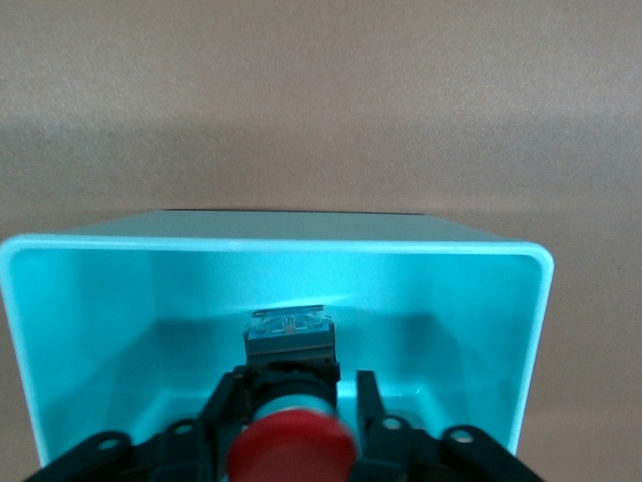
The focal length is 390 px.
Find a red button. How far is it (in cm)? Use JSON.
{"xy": [292, 453], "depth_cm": 9.9}
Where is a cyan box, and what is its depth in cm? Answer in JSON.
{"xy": [272, 244], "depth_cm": 9.9}
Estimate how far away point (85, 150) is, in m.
0.16
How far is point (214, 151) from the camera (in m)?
0.16
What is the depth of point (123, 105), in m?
0.15
